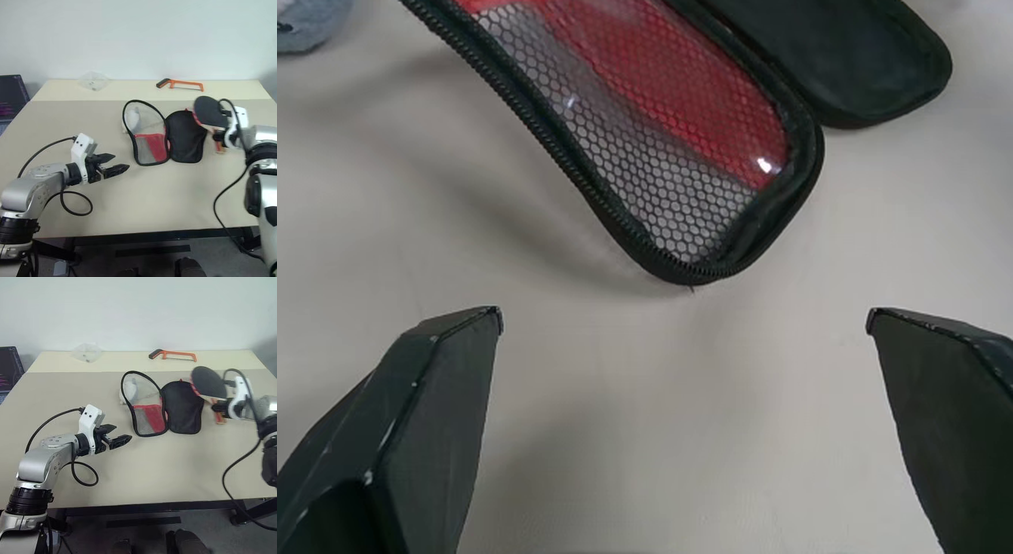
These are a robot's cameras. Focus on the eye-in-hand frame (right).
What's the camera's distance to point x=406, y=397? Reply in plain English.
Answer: I'd say 6.6 cm.
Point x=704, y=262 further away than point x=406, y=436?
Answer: Yep.
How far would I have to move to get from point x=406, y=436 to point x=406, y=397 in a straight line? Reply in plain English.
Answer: Close to 0.5 cm.
